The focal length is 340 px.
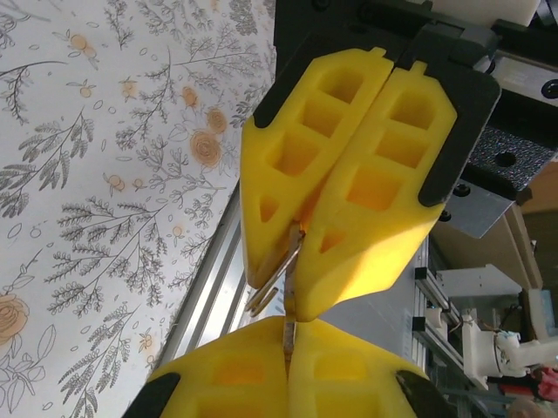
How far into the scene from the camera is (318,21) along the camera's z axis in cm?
11.1

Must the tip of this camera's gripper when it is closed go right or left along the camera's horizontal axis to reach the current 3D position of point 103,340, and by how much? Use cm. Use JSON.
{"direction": "left", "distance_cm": 13.2}

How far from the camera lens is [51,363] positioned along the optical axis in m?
0.219

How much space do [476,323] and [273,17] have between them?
2.926ft

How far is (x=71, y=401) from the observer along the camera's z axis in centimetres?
22.4

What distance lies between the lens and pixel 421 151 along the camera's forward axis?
8.0 centimetres

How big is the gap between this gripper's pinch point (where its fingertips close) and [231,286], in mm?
265

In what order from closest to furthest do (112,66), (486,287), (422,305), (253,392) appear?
(253,392) < (112,66) < (422,305) < (486,287)

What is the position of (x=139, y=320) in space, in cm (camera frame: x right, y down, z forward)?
(-11.3, 8.8, 26.9)

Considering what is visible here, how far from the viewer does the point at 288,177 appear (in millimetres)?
79

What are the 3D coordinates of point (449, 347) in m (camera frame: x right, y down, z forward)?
(0.391, 0.323, 0.786)

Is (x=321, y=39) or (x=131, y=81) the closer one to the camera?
(x=321, y=39)

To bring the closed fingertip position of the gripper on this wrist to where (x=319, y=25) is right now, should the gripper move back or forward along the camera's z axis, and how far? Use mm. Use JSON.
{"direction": "forward", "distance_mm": 18}

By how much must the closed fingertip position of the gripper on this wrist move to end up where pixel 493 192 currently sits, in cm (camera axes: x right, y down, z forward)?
(7.1, -4.0, 2.2)

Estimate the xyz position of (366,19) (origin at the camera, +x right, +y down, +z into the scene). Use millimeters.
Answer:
(27, -61, 109)

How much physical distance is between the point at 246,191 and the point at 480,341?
98.1 cm

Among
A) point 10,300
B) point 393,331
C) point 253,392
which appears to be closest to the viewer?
point 253,392

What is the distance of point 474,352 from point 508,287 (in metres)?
2.675

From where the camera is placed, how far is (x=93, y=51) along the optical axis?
0.280 meters

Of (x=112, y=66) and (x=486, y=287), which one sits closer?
(x=112, y=66)

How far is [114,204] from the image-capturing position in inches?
10.66

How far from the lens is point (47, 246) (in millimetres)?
229

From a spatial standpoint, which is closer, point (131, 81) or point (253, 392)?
point (253, 392)

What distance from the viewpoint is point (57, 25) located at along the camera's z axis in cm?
26.2

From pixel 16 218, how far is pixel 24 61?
0.114 metres

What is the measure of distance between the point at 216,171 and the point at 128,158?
9.7cm

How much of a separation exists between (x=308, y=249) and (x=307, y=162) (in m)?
0.024
